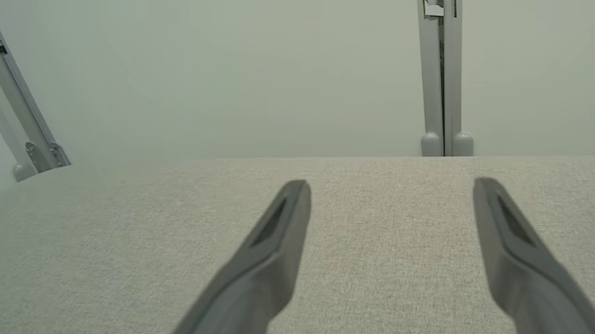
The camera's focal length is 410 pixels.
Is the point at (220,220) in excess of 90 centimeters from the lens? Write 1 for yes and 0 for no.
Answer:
0
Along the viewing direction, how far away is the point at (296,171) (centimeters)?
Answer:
roughly 51.1 centimeters
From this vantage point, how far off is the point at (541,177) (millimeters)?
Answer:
roughly 391 millimeters
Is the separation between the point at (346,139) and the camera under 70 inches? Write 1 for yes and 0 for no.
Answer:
1
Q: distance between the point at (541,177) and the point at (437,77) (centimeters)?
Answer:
roughly 39.8 centimeters
